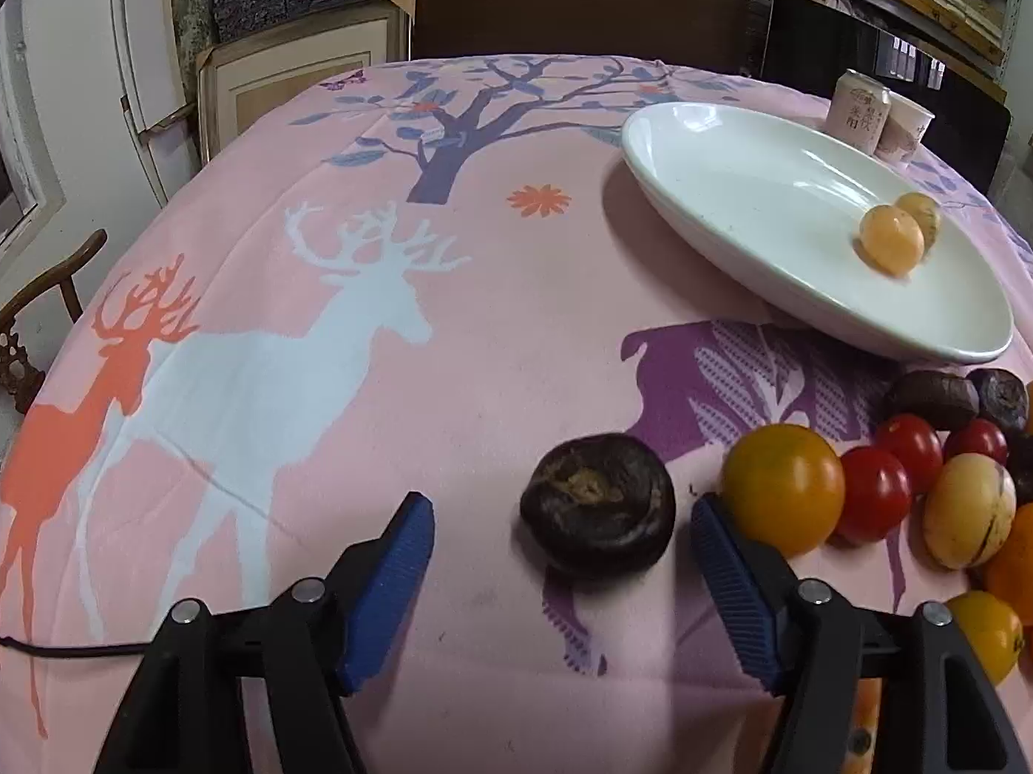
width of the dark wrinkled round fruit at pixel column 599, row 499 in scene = 4 centimetres
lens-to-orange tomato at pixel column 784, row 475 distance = 10 centimetres
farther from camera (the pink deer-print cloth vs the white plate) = the white plate
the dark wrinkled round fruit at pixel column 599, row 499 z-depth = 11 centimetres
